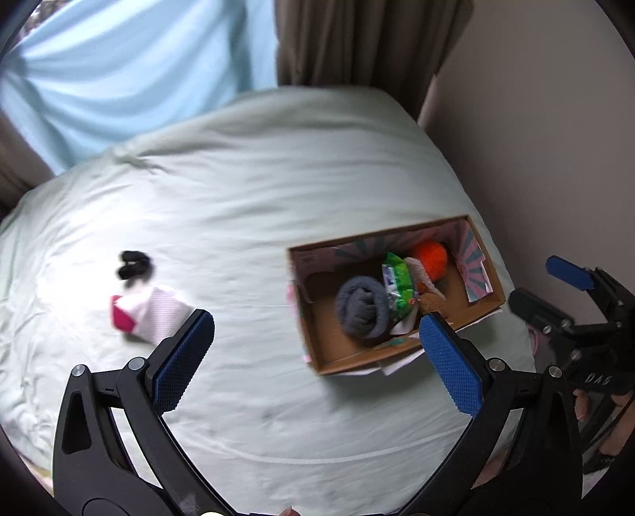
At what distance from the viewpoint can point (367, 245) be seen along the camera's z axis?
1.163 ft

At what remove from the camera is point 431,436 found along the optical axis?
0.935 feet

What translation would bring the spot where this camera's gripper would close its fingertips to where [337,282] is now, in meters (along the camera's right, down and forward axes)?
(0.031, 0.023, 0.259)

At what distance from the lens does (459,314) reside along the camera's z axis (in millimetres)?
337

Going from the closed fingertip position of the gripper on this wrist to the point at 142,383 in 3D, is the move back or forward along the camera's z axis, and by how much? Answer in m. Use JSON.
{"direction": "back", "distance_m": 0.073}

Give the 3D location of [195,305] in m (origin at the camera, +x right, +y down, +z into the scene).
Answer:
(-0.209, 0.099, 0.368)

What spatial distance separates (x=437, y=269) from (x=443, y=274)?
0.059 feet

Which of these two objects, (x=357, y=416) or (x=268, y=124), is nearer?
(x=357, y=416)

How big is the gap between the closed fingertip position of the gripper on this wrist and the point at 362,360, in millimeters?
170

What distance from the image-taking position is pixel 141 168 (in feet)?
1.581

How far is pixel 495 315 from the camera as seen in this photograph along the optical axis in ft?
1.237

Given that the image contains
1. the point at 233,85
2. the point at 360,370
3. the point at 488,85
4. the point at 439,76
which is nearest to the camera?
the point at 360,370

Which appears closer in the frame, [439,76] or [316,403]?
[316,403]

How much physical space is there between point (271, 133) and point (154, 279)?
408 mm

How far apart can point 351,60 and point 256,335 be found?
2.512 feet

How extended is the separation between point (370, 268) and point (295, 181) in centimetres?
22.8

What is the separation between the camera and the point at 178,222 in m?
0.430

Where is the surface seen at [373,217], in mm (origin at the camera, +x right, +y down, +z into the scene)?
(105, -55, 459)

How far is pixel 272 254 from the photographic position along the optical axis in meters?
0.417

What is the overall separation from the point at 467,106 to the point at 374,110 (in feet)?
0.959

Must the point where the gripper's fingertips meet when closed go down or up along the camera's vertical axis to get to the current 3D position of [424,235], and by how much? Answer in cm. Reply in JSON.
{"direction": "up", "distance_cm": 5.2}

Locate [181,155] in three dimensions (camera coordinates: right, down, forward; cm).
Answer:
(-33.0, -21.8, 49.5)

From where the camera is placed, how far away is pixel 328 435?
0.954ft

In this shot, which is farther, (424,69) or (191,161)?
(424,69)

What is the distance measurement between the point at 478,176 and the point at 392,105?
32.6cm

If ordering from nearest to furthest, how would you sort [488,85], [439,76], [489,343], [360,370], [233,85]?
1. [360,370]
2. [489,343]
3. [488,85]
4. [439,76]
5. [233,85]

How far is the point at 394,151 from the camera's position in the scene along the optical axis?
53.9 cm
